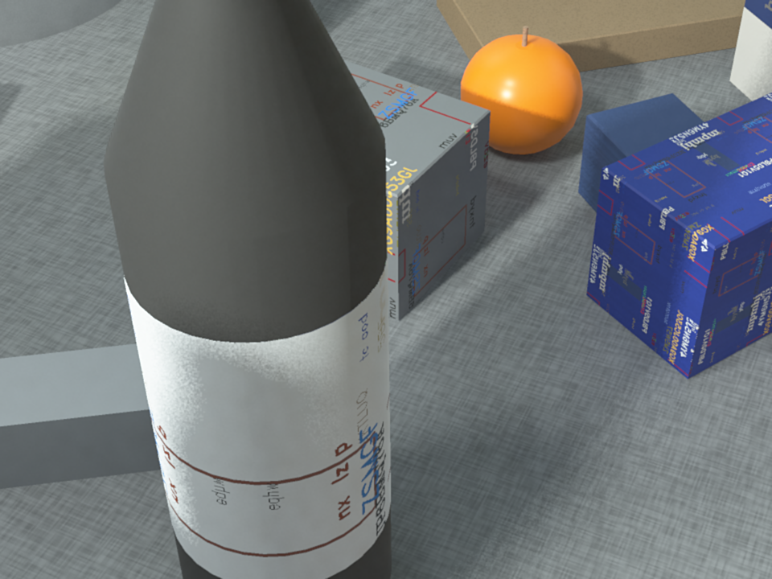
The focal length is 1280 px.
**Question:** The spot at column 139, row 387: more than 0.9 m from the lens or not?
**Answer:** nope

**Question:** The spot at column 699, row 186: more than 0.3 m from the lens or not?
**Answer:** yep

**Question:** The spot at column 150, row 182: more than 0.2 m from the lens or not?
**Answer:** yep

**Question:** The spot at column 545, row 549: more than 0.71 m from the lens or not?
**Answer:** nope

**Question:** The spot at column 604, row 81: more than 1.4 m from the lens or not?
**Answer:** nope

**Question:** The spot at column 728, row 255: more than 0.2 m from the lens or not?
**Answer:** yep

